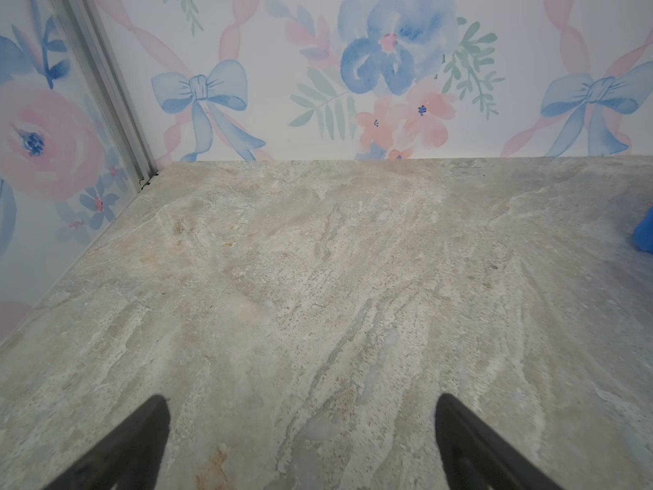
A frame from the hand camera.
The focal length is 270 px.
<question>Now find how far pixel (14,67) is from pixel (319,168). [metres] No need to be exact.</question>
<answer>0.36 m</answer>
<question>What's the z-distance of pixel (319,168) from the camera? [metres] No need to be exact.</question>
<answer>0.42 m</answer>
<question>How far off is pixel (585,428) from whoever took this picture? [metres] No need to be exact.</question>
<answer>0.17 m</answer>
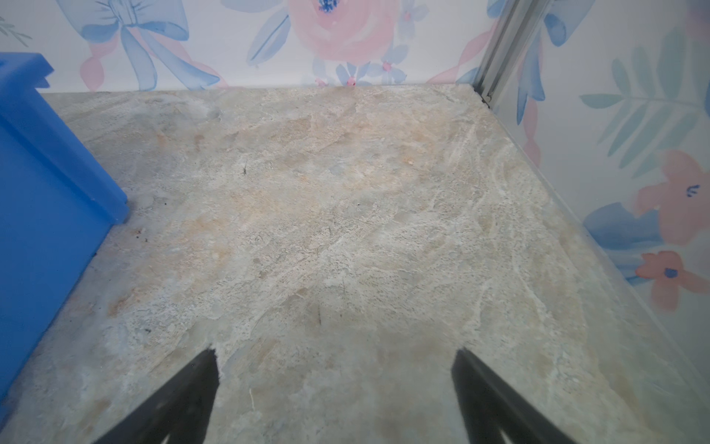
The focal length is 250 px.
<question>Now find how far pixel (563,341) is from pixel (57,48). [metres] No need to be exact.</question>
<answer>0.63 m</answer>
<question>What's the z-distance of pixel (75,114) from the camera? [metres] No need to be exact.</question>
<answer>0.31 m</answer>
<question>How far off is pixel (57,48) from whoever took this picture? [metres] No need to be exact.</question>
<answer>0.33 m</answer>
